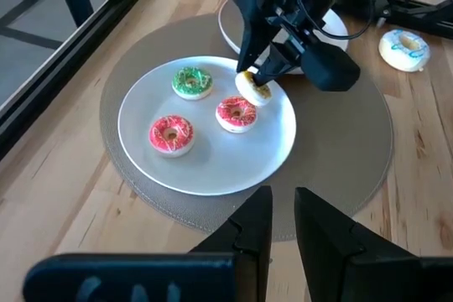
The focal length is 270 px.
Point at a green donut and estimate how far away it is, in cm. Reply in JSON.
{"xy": [191, 82], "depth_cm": 34.3}
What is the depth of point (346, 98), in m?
0.402
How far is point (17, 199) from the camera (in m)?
0.261
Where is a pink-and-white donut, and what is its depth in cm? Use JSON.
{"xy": [171, 130], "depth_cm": 30.6}
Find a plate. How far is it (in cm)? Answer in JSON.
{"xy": [231, 160], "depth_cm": 31.4}
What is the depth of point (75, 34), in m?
0.367
